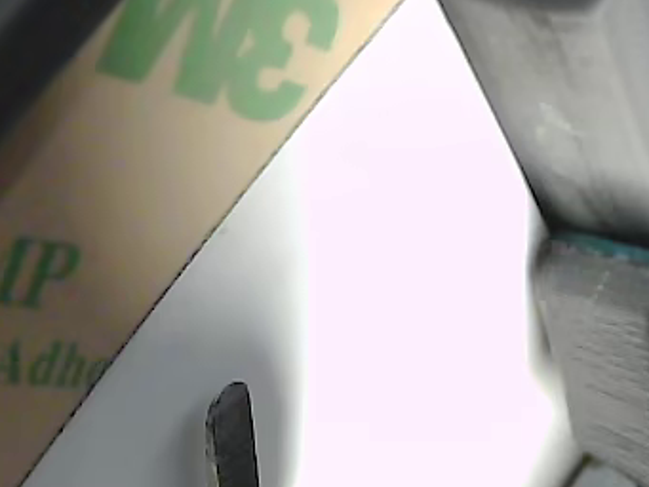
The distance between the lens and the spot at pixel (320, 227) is 11.8 cm.
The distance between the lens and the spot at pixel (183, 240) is 10.4 cm.
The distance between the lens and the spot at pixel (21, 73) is 6.8 cm.
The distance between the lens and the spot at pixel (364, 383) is 13.6 cm.
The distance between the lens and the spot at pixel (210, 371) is 11.6 cm.
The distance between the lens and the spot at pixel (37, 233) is 9.2 cm.
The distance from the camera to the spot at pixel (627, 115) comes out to 11.9 cm.
